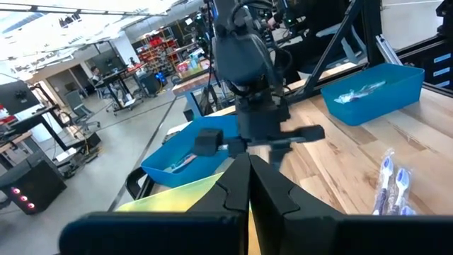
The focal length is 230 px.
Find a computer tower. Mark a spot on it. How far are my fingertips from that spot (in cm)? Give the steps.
Where the fingertips would meet: pixel (249, 169), depth ≈ 11.0 cm
Computer tower: pixel (32, 184), depth ≈ 272.6 cm
Forward = object depth - fingertip depth = 272.6 - 11.0 = 261.6 cm
Right of the fingertips ≈ -236.5 cm
Down from the fingertips ≈ 64.3 cm
Distance = √(forward² + right² + down²) = √(261.6² + (-236.5)² + 64.3²) = 358.5 cm
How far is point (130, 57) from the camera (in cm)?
519.5
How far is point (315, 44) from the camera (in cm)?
185.9
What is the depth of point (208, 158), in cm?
55.8
